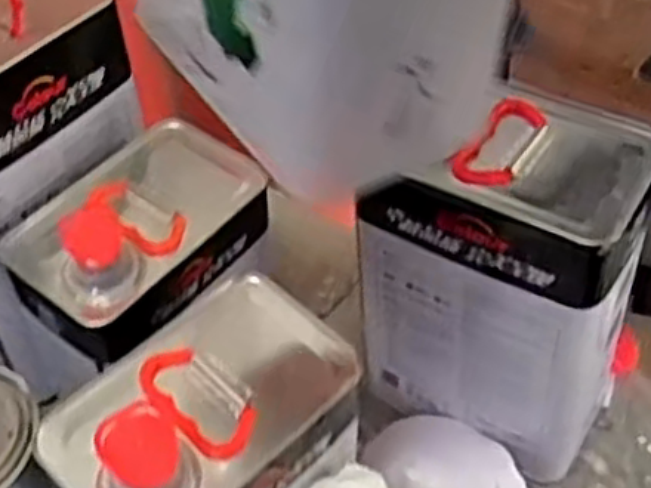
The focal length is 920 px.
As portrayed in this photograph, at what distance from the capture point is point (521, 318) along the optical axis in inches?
21.99

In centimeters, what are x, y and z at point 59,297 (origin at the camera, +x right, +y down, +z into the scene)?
(-16.5, 3.3, 57.2)

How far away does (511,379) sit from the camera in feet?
1.999

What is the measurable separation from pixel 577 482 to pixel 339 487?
22.8 centimetres

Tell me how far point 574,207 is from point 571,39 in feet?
1.434

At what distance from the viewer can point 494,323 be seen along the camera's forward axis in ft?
1.896

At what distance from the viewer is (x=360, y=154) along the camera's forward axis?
36.3cm

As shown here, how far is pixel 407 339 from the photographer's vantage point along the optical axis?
64.4 cm

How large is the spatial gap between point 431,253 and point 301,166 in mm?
221

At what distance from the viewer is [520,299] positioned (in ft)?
1.805

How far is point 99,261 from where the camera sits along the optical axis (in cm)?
56.2

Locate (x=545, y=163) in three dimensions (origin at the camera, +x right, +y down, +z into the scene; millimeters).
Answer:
(125, -47, 528)

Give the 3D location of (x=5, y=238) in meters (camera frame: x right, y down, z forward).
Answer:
(-0.210, -0.004, 0.602)

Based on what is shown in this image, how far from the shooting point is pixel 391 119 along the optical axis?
35.5cm

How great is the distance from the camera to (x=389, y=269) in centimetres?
60.5
